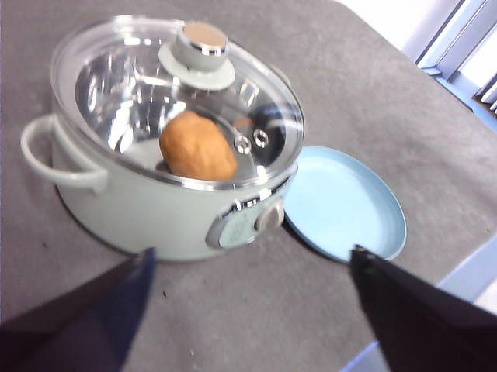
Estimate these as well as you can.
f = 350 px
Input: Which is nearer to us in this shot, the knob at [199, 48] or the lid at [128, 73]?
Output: The knob, I think.
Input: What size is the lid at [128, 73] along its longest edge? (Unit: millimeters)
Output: Maybe 241 millimetres.
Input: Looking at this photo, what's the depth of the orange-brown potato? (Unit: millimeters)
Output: 356 millimetres or so.
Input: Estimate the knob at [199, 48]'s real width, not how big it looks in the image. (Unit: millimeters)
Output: My estimate is 44 millimetres.
